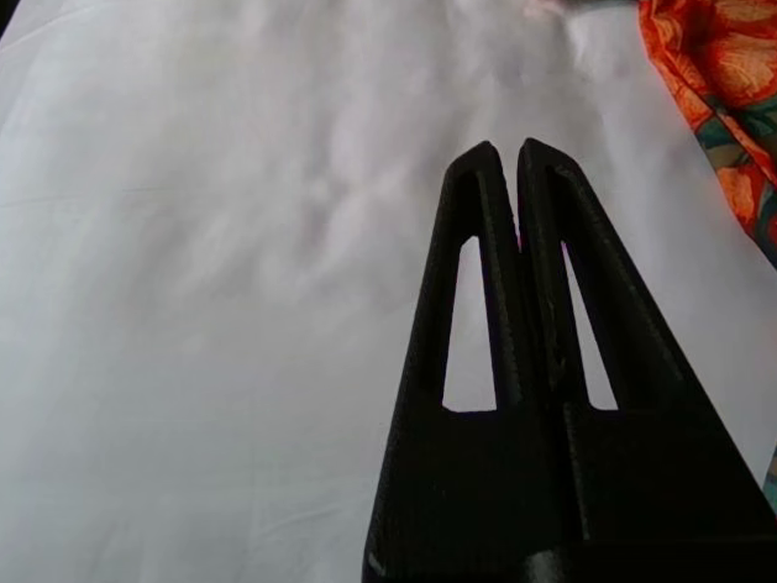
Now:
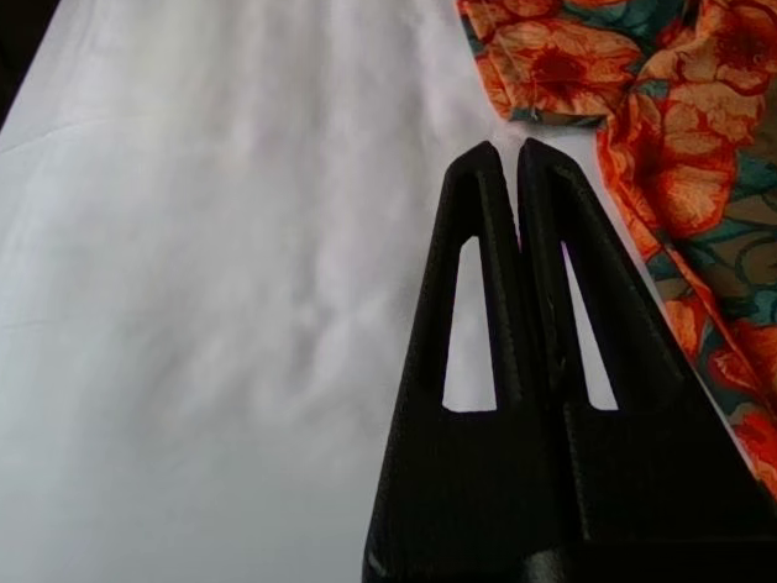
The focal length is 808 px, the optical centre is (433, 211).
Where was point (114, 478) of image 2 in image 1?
[109, 351]
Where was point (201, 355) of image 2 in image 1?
[206, 229]
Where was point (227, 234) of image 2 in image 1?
[236, 111]
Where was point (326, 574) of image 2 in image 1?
[339, 450]
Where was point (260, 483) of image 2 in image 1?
[267, 357]
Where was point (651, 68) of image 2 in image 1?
out of view
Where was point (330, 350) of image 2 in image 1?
[346, 223]
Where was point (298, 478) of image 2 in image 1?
[309, 352]
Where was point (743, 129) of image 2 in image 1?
out of view
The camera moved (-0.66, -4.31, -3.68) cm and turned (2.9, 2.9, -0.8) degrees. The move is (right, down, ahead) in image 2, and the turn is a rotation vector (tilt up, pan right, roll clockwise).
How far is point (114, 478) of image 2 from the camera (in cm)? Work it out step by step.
In image 1: (109, 351)
Lens distortion: small
Without the rotation = (109, 351) rotated by (-2.9, -2.9, 0.8) degrees = (55, 392)
Disparity in y = 392 - 478 = -86 px
Pixels from centre = 392 - 211 = 181 px
Depth = (focal length × move down - pixels from centre × move ahead) / disparity = (808 × (-4.31) - 181 × (-3.68)) / (-86) = (-3482.48 - (-666.08)) / (-86) = -2816.4 / (-86) = 32.7 cm
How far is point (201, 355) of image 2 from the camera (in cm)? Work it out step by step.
In image 1: (206, 229)
Lens distortion: small
Without the rotation = (206, 229) rotated by (-2.9, -2.9, 0.8) degrees = (160, 267)
Disparity in y = 267 - 355 = -88 px
Pixels from centre = 267 - 211 = 56 px
Depth = (focal length × move down - pixels from centre × move ahead) / disparity = (808 × (-4.31) - 56 × (-3.68)) / (-88) = (-3482.48 - (-206.08)) / (-88) = -3276.4 / (-88) = 37.2 cm
